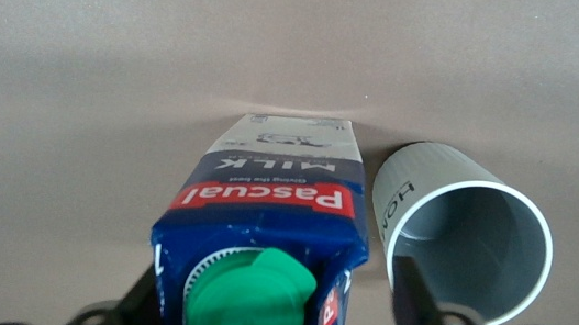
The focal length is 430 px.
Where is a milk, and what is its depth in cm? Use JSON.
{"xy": [266, 231], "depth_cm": 11.4}
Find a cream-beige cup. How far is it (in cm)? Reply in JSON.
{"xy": [468, 235], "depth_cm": 28.4}
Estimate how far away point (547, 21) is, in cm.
27.9
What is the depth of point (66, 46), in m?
0.292
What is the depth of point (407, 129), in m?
0.296
